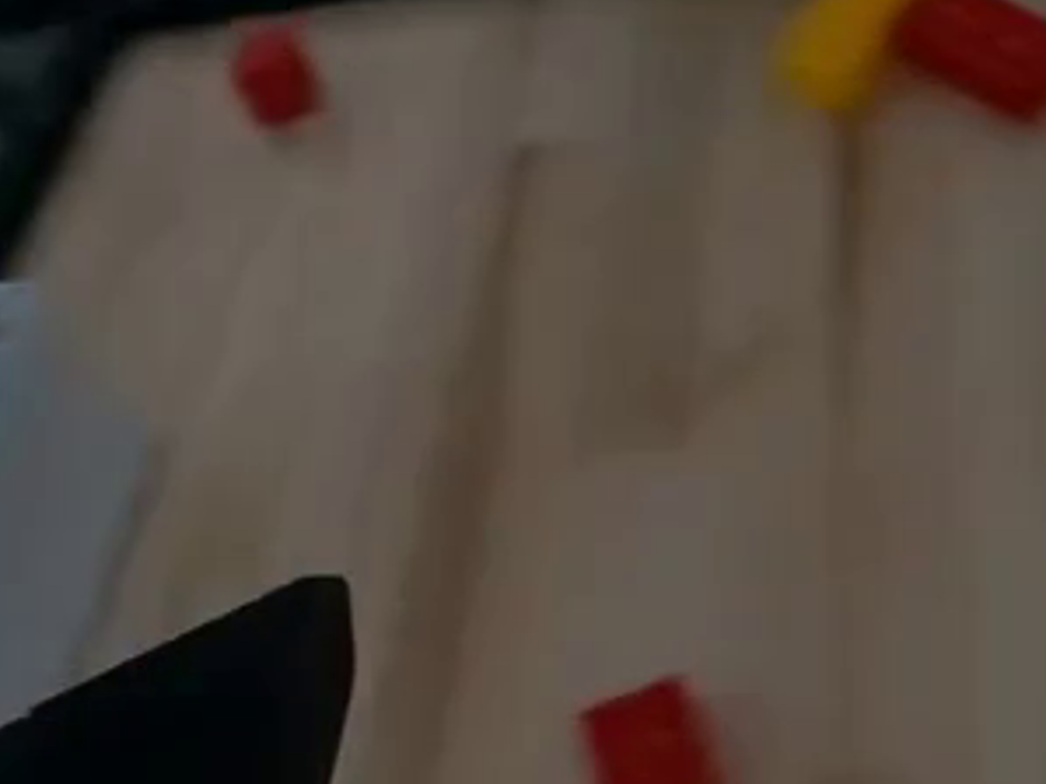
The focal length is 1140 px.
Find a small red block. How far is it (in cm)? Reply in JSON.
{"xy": [645, 726], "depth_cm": 31.0}
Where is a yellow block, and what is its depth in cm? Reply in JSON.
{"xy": [841, 26], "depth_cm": 43.7}
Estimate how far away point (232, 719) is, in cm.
8.2
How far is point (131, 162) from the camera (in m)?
0.550
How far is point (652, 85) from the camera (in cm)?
48.0
